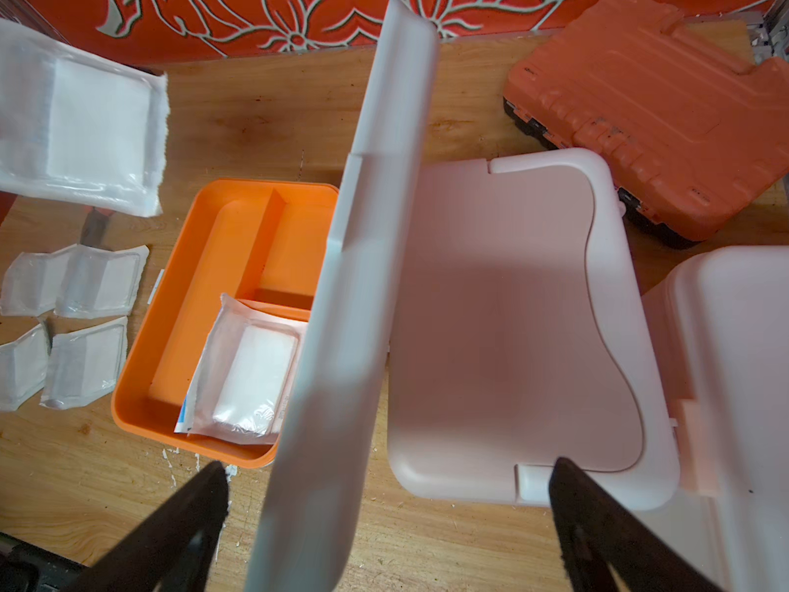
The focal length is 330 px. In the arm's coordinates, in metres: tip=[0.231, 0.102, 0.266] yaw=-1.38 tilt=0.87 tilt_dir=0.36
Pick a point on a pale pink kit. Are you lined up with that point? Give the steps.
Pale pink kit: pixel (500, 317)
Going straight down, the gripper lands at: (426, 458)
Gap right in the image ≈ 0.048 m
Gap up in the image ≈ 0.074 m
Image right, in the arm's axes = (cos(yaw), sin(yaw)) = (cos(-1.38), sin(-1.38)) = (0.190, -0.982)
Image up, in the arm's axes = (-sin(yaw), cos(yaw)) = (0.982, 0.190)
Move = gap right × image right + gap up × image up = 0.048 × (0.190, -0.982) + 0.074 × (0.982, 0.190) = (0.082, -0.033) m
New position = tip + move = (0.231, 0.102) + (0.082, -0.033) = (0.313, 0.069) m
Length of the move = √(0.082² + (-0.033)²) = 0.088 m
Lined up (within 0.02 m)? 0.088 ≥ 0.02, so no
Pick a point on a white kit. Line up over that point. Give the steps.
White kit: pixel (771, 384)
Going straight down, the gripper lands at: (426, 458)
Gap right in the image ≈ 0.175 m
Gap up in the image ≈ 0.035 m
Image right, in the arm's axes = (cos(yaw), sin(yaw)) = (cos(-1.38), sin(-1.38)) = (0.190, -0.982)
Image up, in the arm's axes = (-sin(yaw), cos(yaw)) = (0.982, 0.190)
Move = gap right × image right + gap up × image up = 0.175 × (0.190, -0.982) + 0.035 × (0.982, 0.190) = (0.068, -0.165) m
New position = tip + move = (0.231, 0.102) + (0.068, -0.165) = (0.299, -0.063) m
Length of the move = √(0.068² + (-0.165)²) = 0.178 m
Lined up before the move (within 0.02 m)? 0.178 ≥ 0.02, so no
